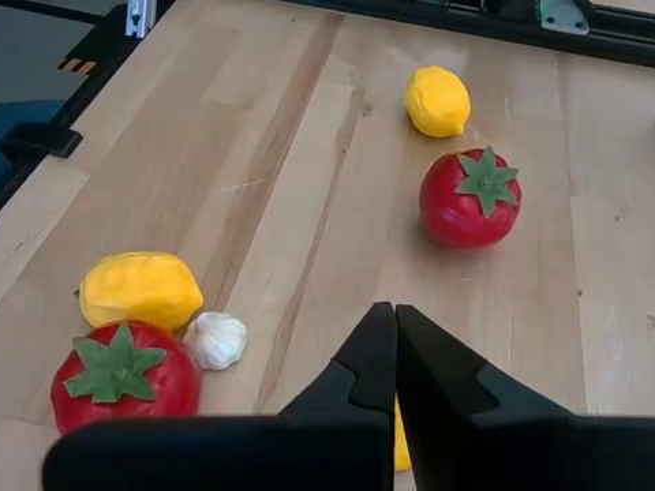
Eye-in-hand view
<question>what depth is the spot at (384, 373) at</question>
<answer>70 mm.</answer>
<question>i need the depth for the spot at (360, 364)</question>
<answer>73 mm.</answer>
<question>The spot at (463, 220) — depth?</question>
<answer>278 mm.</answer>
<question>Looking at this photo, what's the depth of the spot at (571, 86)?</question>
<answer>432 mm.</answer>
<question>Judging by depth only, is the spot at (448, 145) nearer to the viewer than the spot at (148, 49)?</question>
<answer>Yes.</answer>
